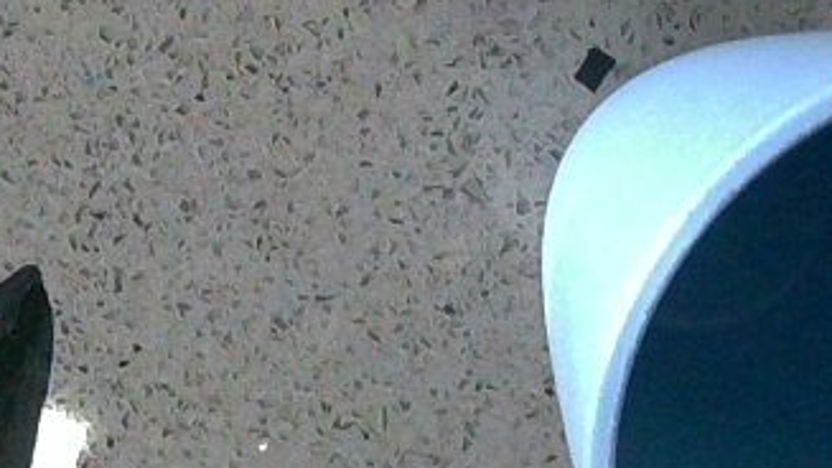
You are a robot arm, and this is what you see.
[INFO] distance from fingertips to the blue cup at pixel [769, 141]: 1.3 in
